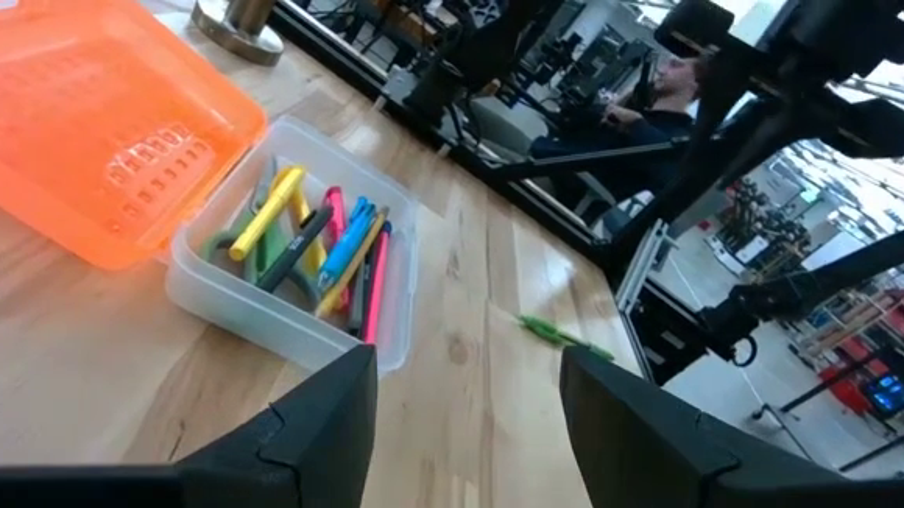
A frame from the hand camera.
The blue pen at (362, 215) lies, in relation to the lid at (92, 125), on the right side of it in the image.
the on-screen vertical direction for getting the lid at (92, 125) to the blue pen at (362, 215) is down
